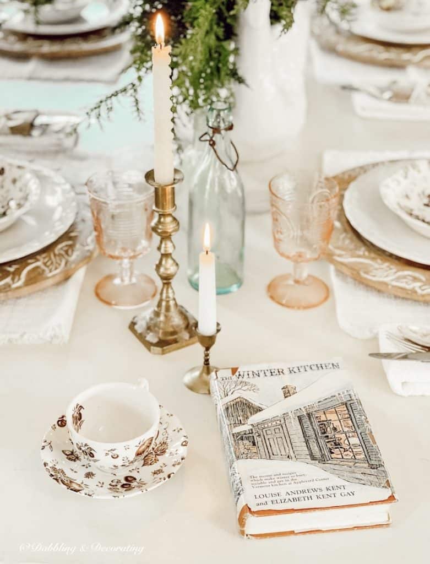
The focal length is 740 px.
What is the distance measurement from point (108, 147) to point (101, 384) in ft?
2.49

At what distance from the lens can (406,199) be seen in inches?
48.1

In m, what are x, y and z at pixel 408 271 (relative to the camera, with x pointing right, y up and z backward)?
(0.29, 0.02, -1.11)

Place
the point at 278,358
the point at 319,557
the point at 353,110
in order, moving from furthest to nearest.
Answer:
the point at 353,110 > the point at 278,358 > the point at 319,557

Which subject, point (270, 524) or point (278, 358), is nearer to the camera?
point (270, 524)

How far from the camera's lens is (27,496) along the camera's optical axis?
0.80 metres

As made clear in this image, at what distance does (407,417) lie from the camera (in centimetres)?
92

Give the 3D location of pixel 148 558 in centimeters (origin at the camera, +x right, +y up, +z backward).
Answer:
(-7, -28, -74)

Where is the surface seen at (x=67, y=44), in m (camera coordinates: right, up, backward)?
(-0.37, 0.60, -1.86)

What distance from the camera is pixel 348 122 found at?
1.64m

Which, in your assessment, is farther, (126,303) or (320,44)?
(320,44)

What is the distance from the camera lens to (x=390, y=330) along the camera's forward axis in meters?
1.02

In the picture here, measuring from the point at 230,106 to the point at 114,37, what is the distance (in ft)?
3.18

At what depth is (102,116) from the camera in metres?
1.61

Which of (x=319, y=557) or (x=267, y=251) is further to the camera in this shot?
(x=267, y=251)

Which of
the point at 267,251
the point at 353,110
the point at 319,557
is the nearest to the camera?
the point at 319,557

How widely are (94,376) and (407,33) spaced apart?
134 cm

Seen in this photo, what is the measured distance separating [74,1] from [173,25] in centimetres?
78

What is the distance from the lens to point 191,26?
1.22 meters

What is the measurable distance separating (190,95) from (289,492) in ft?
2.23

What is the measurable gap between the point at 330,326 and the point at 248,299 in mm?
136

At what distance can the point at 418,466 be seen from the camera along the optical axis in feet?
2.79

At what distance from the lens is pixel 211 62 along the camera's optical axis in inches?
47.4
